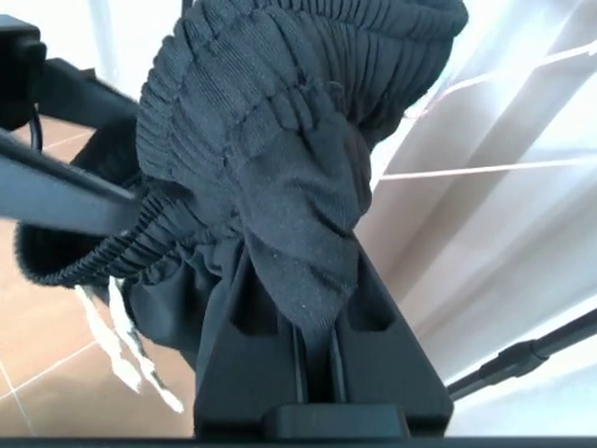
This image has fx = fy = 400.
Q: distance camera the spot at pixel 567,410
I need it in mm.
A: 786
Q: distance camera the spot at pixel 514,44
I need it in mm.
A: 556
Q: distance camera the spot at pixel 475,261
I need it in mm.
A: 774
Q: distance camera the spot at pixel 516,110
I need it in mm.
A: 608
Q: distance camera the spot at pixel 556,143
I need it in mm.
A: 559
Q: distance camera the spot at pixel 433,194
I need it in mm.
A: 791
